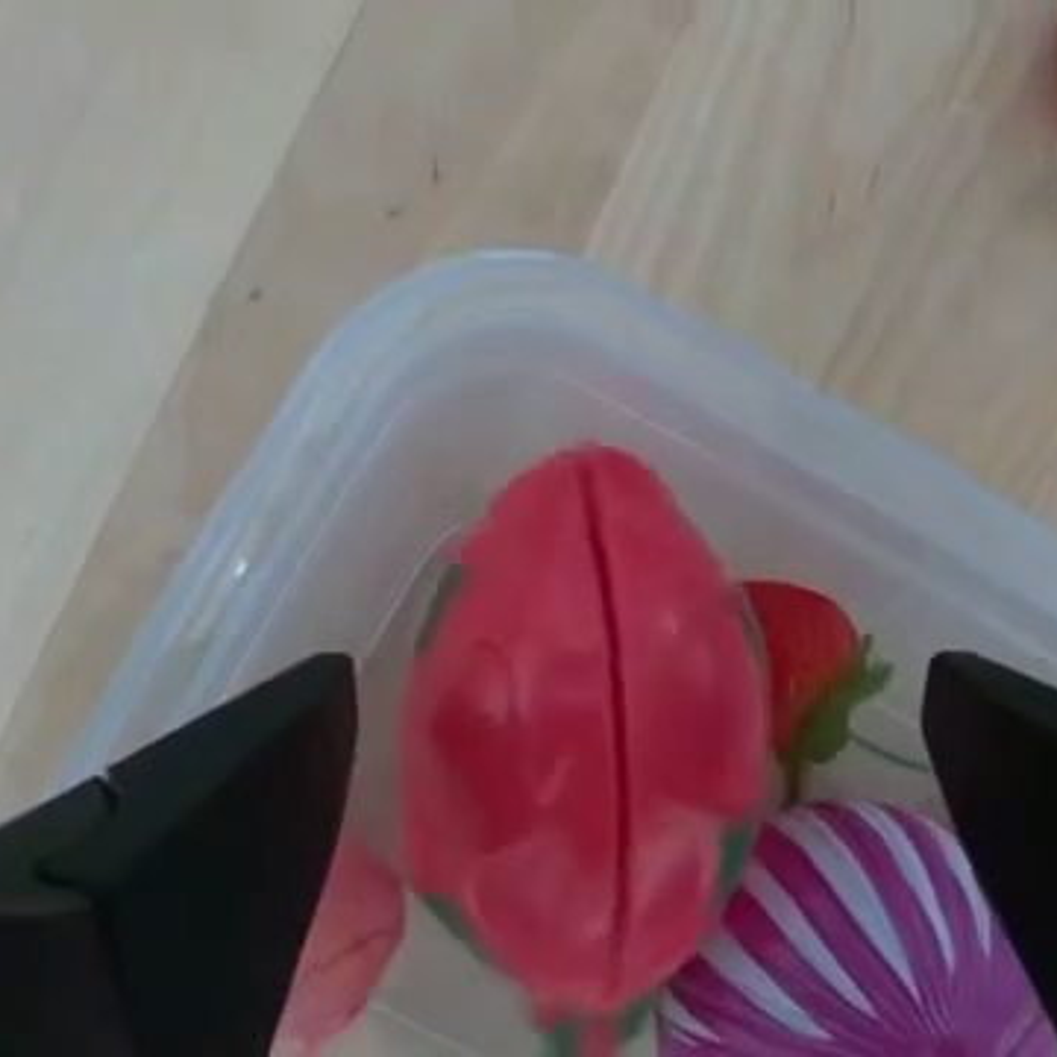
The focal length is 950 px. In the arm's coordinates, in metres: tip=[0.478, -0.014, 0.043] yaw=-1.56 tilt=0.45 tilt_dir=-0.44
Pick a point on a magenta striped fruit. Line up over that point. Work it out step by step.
Magenta striped fruit: pixel (858, 964)
Where the gripper would land: (569, 669)
Offset right in the image ≈ 0.029 m
Offset up in the image ≈ -0.034 m
Image right, in the arm's axes = (cos(yaw), sin(yaw)) = (cos(-1.56), sin(-1.56)) = (0.011, -1.000)
Image up, in the arm's axes = (-sin(yaw), cos(yaw)) = (1.000, 0.011)
Move = offset right × image right + offset up × image up = 0.029 × (0.011, -1.000) + (-0.034) × (1.000, 0.011) = (-0.034, -0.029) m
New position = tip + move = (0.478, -0.014) + (-0.034, -0.029) = (0.444, -0.043) m
Length of the move = √((-0.034)² + (-0.029)²) = 0.045 m
Lined up before the move (within 0.02 m)? 0.045 ≥ 0.02, so no
